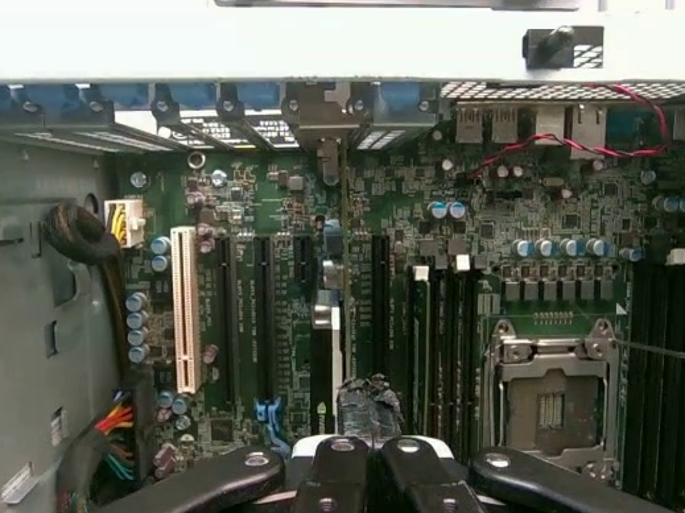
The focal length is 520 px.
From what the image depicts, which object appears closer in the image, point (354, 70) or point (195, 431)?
point (354, 70)

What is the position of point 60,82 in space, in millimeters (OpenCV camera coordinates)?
(-67, -41, 121)

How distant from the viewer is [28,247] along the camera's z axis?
20.0 centimetres

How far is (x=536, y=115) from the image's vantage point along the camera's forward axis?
0.244 metres

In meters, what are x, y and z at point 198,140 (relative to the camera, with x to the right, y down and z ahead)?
(-0.062, -0.050, 0.222)

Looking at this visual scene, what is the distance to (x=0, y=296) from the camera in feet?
0.603

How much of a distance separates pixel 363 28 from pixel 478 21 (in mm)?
27

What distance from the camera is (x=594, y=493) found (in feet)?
0.293

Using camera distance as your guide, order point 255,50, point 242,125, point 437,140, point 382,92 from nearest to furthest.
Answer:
point 255,50 < point 382,92 < point 242,125 < point 437,140

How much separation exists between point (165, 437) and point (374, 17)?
0.249 metres

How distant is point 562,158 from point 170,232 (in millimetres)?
211

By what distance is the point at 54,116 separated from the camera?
15.9 cm

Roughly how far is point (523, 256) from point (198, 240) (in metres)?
0.171

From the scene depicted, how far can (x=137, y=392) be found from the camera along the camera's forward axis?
26.1cm

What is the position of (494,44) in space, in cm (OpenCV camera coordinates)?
(3.6, -5.0, 12.1)

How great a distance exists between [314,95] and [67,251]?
0.405 ft

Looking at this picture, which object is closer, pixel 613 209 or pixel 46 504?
pixel 46 504

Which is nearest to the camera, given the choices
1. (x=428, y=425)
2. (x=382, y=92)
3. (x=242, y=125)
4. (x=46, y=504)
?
(x=382, y=92)

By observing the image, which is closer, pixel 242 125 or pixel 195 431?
pixel 242 125

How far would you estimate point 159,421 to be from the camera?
0.276m

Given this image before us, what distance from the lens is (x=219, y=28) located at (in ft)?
0.387

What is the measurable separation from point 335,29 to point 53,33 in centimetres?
6.5

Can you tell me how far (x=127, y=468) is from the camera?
257 millimetres
